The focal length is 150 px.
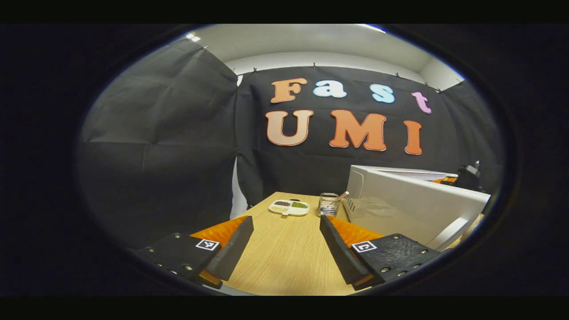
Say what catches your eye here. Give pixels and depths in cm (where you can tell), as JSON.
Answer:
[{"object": "open door", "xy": [413, 209]}, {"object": "clear glass holder", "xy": [329, 204]}, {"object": "white divided dish", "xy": [289, 206], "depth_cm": 63.3}, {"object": "wooden table", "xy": [289, 258], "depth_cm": 28.3}]

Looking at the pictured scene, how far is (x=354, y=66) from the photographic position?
2.809ft

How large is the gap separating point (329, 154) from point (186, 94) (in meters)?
0.993

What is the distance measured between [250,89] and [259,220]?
1.100 meters

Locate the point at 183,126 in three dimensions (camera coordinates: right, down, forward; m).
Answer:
(-0.557, -0.234, 0.619)

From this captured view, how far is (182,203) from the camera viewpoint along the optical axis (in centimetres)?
60.4

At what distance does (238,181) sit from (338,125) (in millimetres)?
887

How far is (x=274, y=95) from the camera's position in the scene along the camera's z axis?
95.6cm

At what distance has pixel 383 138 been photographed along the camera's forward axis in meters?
0.765

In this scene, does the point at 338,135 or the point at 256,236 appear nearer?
the point at 256,236

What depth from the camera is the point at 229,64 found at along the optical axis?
113.7 cm

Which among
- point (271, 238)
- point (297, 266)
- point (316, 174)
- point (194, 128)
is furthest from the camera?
point (316, 174)

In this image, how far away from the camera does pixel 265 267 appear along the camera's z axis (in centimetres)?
23.8

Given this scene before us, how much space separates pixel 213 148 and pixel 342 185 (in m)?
0.905

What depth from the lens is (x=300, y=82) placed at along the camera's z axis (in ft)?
2.949

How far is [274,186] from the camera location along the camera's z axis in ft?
3.353

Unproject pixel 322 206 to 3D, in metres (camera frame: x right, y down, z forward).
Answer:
(0.162, 0.208, 0.564)

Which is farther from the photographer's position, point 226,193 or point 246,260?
point 226,193
